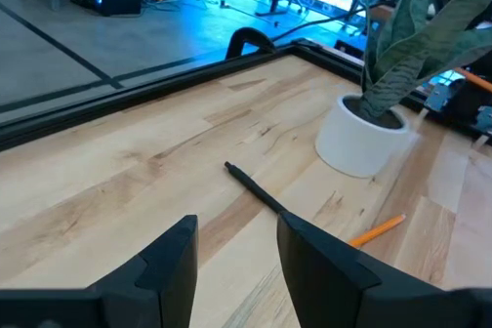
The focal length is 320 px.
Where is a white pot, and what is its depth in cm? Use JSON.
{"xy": [356, 144], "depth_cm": 39.3}
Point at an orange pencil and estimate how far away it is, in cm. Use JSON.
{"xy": [374, 232], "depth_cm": 33.7}
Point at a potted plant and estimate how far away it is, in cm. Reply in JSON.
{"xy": [420, 47], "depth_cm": 32.5}
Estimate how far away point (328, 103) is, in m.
0.583
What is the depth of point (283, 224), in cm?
9.9
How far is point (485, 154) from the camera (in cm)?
55.8
